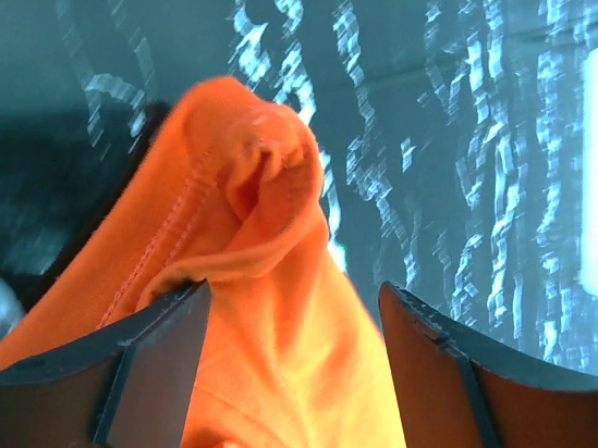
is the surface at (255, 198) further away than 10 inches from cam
nope
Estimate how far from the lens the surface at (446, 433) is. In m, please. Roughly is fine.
0.08 meters
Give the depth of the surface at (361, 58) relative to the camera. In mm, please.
210 millimeters
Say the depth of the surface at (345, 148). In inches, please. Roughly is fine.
8 inches
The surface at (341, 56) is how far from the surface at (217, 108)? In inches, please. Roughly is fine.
3 inches
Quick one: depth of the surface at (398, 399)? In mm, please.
125 millimeters
